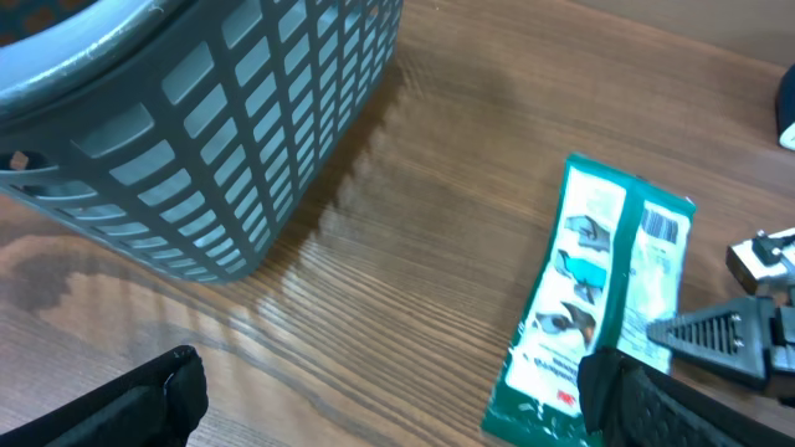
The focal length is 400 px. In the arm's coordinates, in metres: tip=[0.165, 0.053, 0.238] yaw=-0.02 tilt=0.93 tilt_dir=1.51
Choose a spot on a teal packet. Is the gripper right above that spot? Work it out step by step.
Teal packet: at (605, 289)
Going straight down, the gripper lands at: (377, 411)
Gap right in the picture ≈ 0.200 m
Gap up in the picture ≈ 0.100 m
Picture right, in the arm's axes = (cos(yaw), sin(yaw)) = (cos(-0.02), sin(-0.02)) = (1.000, -0.020)
Picture up, in the arm's axes = (-sin(yaw), cos(yaw)) = (0.020, 1.000)
Move = gap right · picture right + gap up · picture up = 0.200 · (1.000, -0.020) + 0.100 · (0.020, 1.000) = (0.202, 0.096) m
Goal = tip + move = (0.165, 0.053) + (0.202, 0.096) = (0.367, 0.149) m
Length of the move = √(0.202² + 0.096²) = 0.224 m
Lined up (within 0.02 m)? 0.224 ≥ 0.02, so no
